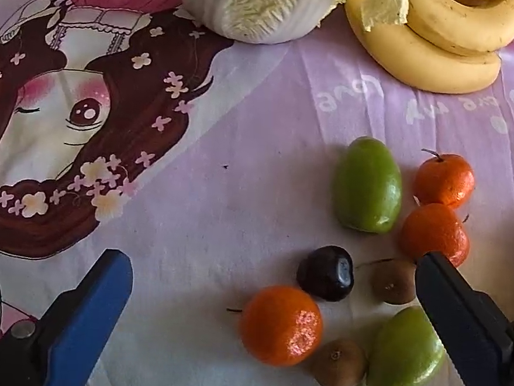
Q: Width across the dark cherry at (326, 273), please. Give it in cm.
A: Approximately 2.7 centimetres.
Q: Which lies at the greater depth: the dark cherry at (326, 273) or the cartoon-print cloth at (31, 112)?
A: The cartoon-print cloth.
